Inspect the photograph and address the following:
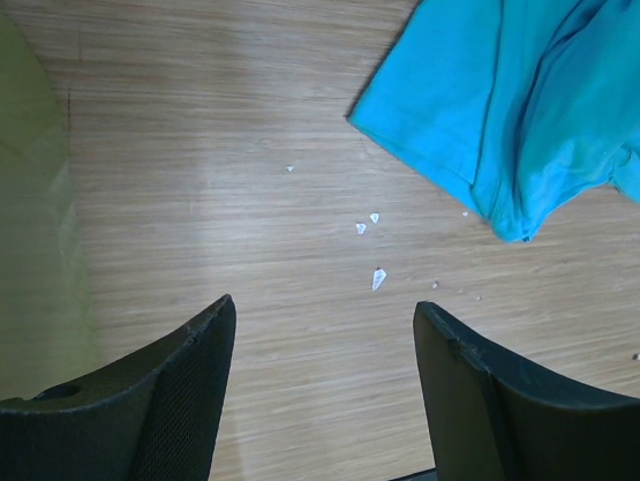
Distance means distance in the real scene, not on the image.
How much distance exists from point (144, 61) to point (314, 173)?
3.85 inches

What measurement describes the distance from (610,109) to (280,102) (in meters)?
0.166

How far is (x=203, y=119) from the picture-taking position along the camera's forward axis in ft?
0.726

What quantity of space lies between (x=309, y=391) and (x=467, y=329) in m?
0.232

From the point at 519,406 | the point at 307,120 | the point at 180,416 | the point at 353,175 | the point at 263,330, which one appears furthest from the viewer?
the point at 263,330

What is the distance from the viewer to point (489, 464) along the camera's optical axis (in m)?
0.080

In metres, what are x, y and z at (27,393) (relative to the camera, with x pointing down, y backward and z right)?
(0.085, -0.252, -0.162)

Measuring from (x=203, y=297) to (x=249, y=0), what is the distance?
0.512 ft

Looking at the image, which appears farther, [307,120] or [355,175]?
[355,175]

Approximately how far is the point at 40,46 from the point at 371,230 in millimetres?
186

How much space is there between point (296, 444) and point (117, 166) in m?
0.245

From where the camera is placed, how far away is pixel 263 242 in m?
0.261

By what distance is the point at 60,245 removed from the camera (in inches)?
8.88

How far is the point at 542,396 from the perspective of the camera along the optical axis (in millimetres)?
69

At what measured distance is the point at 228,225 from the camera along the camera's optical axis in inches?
9.82

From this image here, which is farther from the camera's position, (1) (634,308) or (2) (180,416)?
(1) (634,308)

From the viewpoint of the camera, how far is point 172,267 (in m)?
0.250

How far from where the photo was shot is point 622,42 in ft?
0.698

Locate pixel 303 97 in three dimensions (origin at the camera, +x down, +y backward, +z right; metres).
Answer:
(-0.072, -0.231, -0.008)

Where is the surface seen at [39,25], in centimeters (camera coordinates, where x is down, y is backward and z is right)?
(-8.6, -18.7, -11.2)

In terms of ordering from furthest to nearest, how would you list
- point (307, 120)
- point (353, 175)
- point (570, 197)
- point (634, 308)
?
point (634, 308) → point (570, 197) → point (353, 175) → point (307, 120)

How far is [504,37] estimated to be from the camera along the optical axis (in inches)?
9.51
